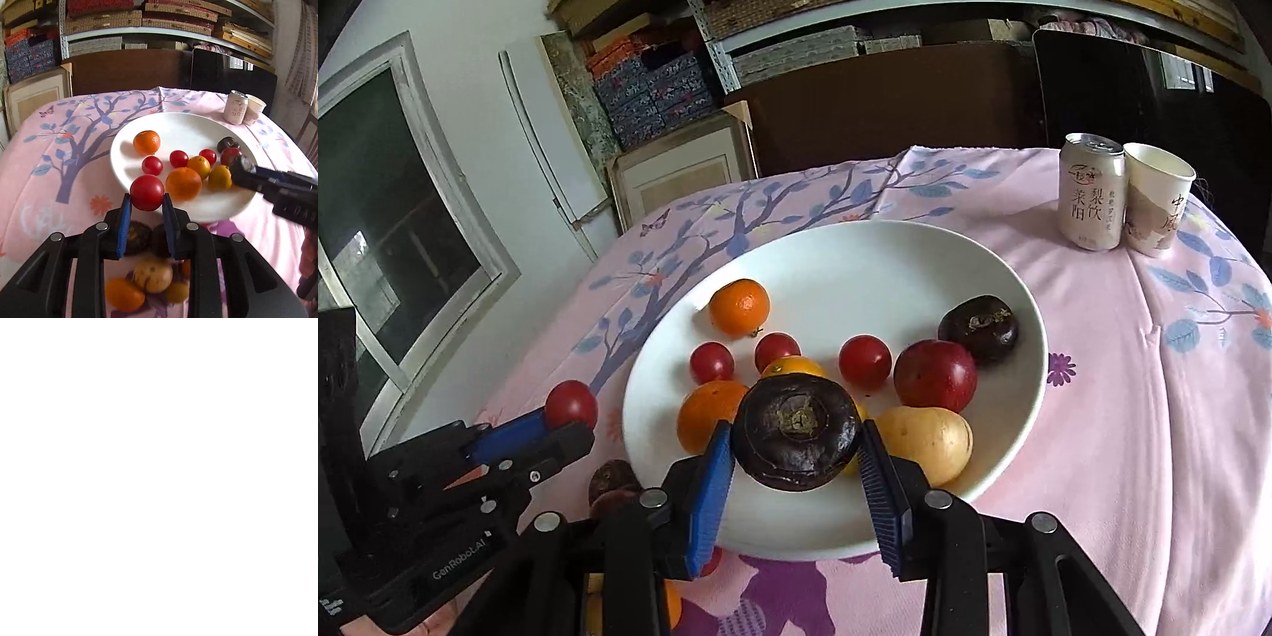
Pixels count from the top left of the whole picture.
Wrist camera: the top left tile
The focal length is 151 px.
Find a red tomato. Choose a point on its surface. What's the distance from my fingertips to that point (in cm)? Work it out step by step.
Where the fingertips would meet: at (145, 200), depth ≈ 13.1 cm
Red tomato: at (147, 192), depth ≈ 11.2 cm
Forward = object depth - fingertip depth = 11.2 - 13.1 = -1.9 cm
Right of the fingertips ≈ 0.1 cm
Down from the fingertips ≈ -1.1 cm
Total distance = √(forward² + right² + down²) = √((-1.9)² + 0.1² + (-1.1)²) = 2.2 cm
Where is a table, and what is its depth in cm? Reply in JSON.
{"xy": [33, 186], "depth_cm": 20.4}
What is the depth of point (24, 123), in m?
0.358
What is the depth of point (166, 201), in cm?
10.7
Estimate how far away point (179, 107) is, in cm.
41.6
